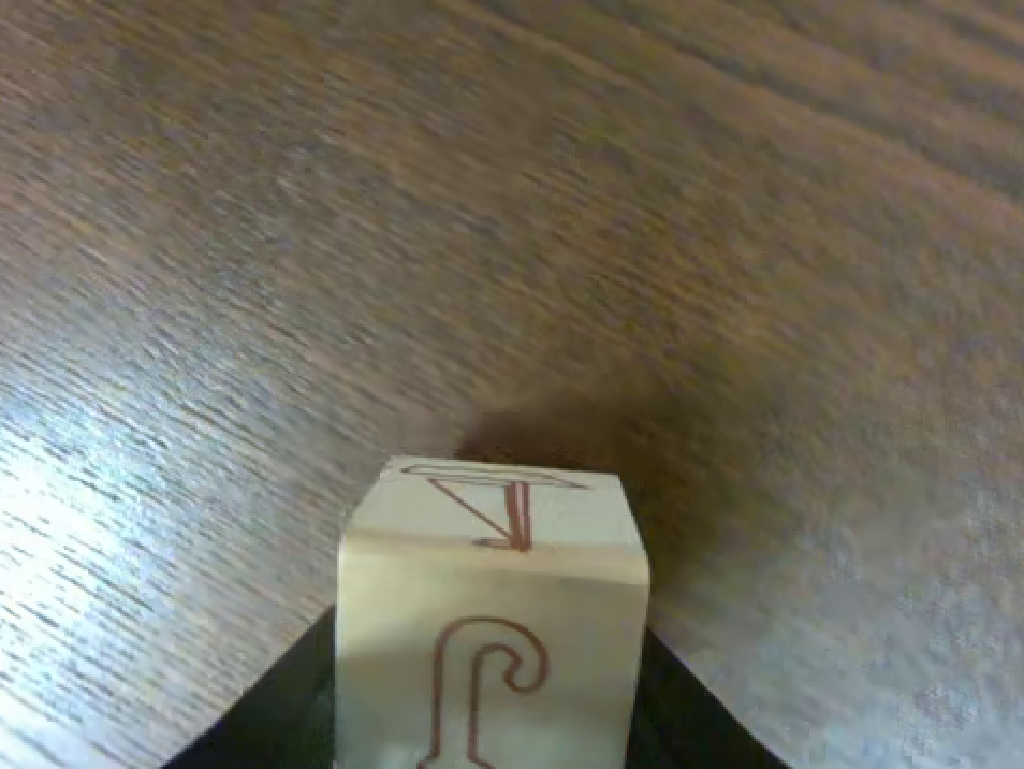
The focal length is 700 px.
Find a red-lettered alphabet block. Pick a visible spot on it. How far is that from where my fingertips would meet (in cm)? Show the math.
Where the fingertips would meet: pixel (475, 640), depth ≈ 9.5 cm
Red-lettered alphabet block: pixel (494, 581), depth ≈ 6.5 cm
Ahead = object depth - fingertip depth = 6.5 - 9.5 = -3.0 cm
Right of the fingertips ≈ 0.2 cm
Down from the fingertips ≈ -1.6 cm
Straight-line distance = √(ahead² + right² + down²) = √((-3.0)² + 0.2² + (-1.6)²) = 3.4 cm
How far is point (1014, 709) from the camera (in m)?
0.088
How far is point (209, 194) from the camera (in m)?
0.106
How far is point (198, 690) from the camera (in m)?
0.116
